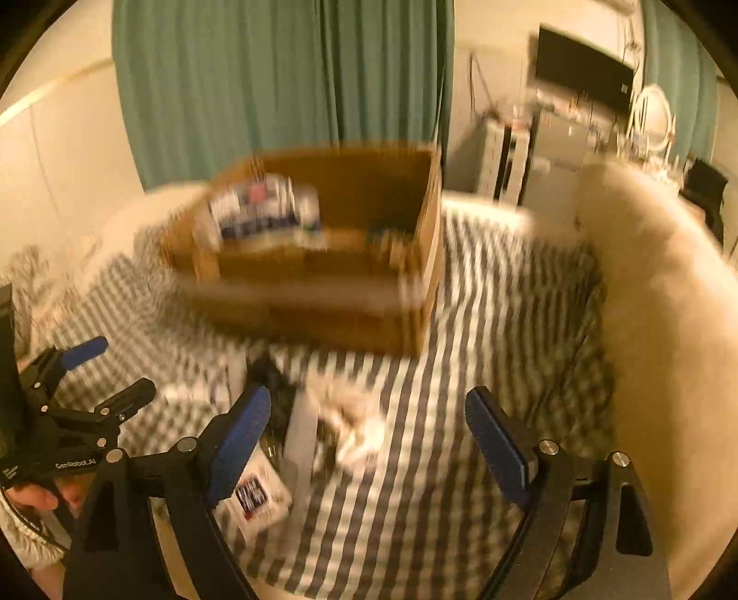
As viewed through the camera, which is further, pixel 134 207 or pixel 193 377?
pixel 134 207

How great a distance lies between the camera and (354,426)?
236mm

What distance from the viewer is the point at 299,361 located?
28.7cm

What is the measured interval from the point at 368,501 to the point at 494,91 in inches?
75.37

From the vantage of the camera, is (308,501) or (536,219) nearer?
(308,501)

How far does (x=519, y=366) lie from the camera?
267 mm

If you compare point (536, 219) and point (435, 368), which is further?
point (536, 219)

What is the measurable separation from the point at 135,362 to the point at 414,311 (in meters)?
0.345

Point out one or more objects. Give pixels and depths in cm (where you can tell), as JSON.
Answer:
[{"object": "cream pillow", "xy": [669, 323]}, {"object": "box", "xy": [323, 277]}, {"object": "white labelled packet", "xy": [254, 494], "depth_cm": 17.9}, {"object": "grey strip", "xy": [300, 443], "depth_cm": 21.5}]

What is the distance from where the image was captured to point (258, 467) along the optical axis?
196 mm

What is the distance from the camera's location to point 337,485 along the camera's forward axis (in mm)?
207

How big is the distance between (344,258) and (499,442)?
15.6 centimetres

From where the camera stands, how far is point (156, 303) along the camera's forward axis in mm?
331

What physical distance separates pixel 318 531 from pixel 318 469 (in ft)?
0.190

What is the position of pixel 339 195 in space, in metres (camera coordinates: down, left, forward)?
(-0.153, 0.039, 0.365)

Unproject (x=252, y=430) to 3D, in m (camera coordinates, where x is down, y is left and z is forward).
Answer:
(0.045, 0.043, 0.091)

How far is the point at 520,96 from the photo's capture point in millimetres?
1149

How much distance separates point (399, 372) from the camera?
0.923 feet
